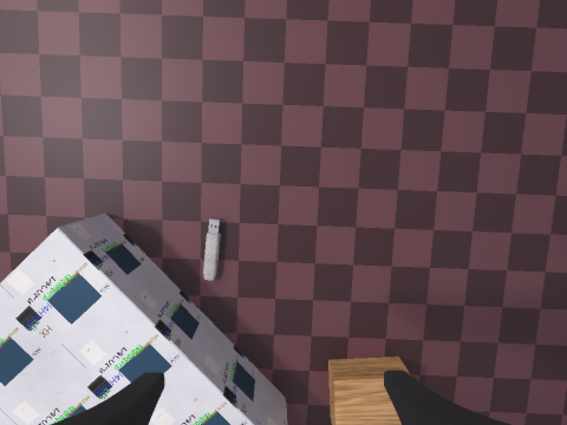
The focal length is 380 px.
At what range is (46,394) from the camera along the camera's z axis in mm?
250

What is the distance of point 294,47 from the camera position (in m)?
0.292

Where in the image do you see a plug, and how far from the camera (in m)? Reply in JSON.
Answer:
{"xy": [212, 249], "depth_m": 0.301}

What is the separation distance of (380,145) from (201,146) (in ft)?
0.471

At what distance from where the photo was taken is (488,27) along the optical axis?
0.294m

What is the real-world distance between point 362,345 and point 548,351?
0.160 metres

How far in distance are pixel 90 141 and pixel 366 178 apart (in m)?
0.225

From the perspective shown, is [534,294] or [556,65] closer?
[556,65]

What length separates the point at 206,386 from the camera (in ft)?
0.828

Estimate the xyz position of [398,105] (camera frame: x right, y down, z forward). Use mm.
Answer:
(90, -84, 300)

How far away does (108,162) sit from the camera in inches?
11.80

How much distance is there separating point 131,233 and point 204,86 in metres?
0.133

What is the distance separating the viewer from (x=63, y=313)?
0.798 ft

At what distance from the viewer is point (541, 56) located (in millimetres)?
298

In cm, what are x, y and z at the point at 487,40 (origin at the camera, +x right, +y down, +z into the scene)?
(15.6, -13.2, 29.5)

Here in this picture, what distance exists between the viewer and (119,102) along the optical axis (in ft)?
0.964

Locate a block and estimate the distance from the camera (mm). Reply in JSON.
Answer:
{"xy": [362, 391], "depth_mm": 296}
